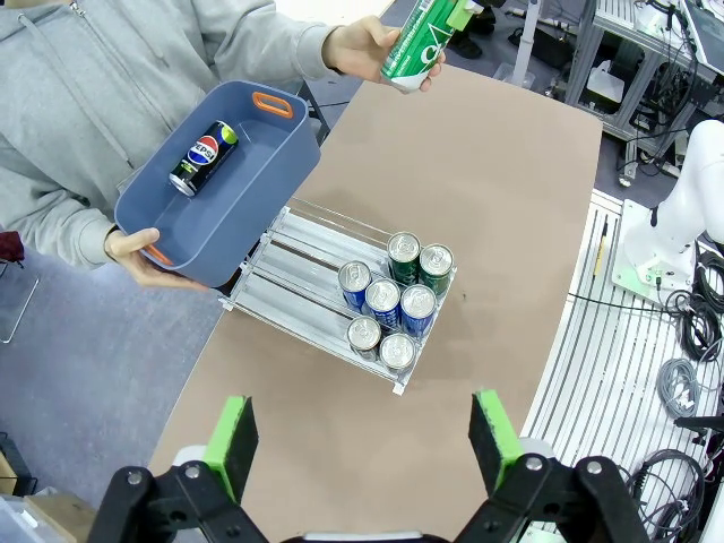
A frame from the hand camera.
1. Please identify which of the blue rectangular plastic tub near (287, 157) and point (125, 422) is nearest the camera.
The blue rectangular plastic tub near (287, 157)
2. The dark slim metal can near (204, 155): less than 1.1 metres from camera?
Yes
3. From the camera's viewpoint, is point (83, 130) closer in than point (582, 212)?
Yes
4. At what distance from the camera does point (218, 187) appear in m? Roughly is fine.
0.59 metres
